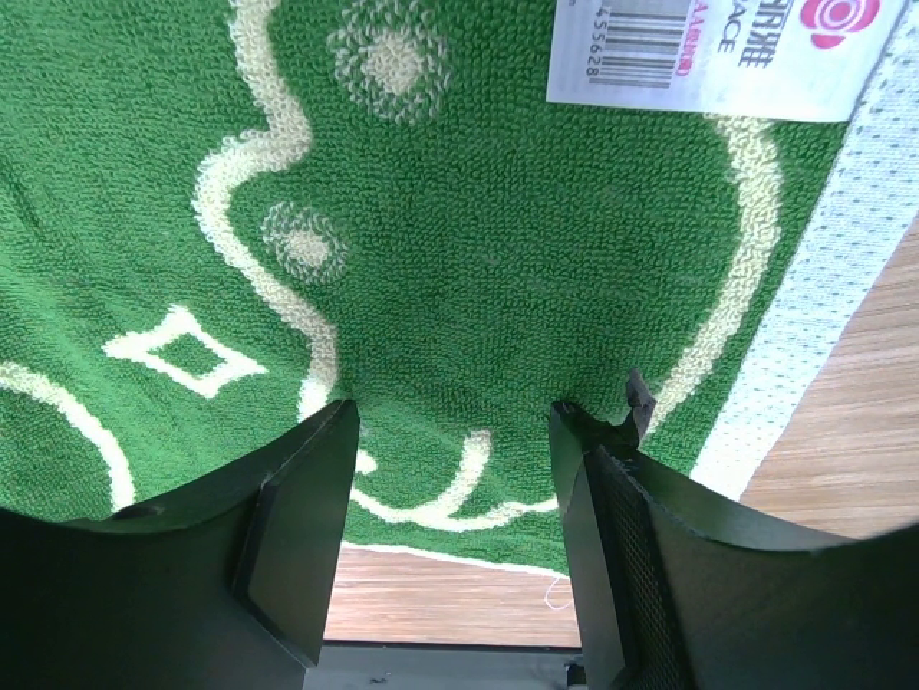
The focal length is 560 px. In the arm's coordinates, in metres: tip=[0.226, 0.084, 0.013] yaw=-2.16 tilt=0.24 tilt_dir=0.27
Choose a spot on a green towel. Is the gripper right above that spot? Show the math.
Green towel: at (276, 209)
Going straight down, the gripper lands at: (454, 399)
Gap right in the image ≈ -0.038 m
Gap up in the image ≈ 0.054 m
Image right, in the arm's axes = (cos(yaw), sin(yaw)) = (cos(-2.16), sin(-2.16)) = (-0.556, -0.831)
Image up, in the arm's axes = (-sin(yaw), cos(yaw)) = (0.831, -0.556)
Move = gap right · image right + gap up · image up = -0.038 · (-0.556, -0.831) + 0.054 · (0.831, -0.556) = (0.066, 0.002) m
New position = tip + move = (0.226, 0.084) + (0.066, 0.002) = (0.292, 0.086) m
Distance to move = √(0.066² + 0.002²) = 0.066 m
Lined up (within 0.02 m)? 0.066 ≥ 0.02, so no
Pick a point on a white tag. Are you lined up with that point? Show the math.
White tag: at (757, 58)
Going straight down, the gripper lands at: (454, 399)
Gap right in the image ≈ 0.049 m
Gap up in the image ≈ 0.088 m
Image right, in the arm's axes = (cos(yaw), sin(yaw)) = (cos(-2.16), sin(-2.16)) = (-0.556, -0.831)
Image up, in the arm's axes = (-sin(yaw), cos(yaw)) = (0.831, -0.556)
Move = gap right · image right + gap up · image up = 0.049 · (-0.556, -0.831) + 0.088 · (0.831, -0.556) = (0.046, -0.090) m
New position = tip + move = (0.226, 0.084) + (0.046, -0.090) = (0.272, -0.006) m
Distance to move = √(0.046² + (-0.090)²) = 0.101 m
Lined up (within 0.02 m)? 0.101 ≥ 0.02, so no
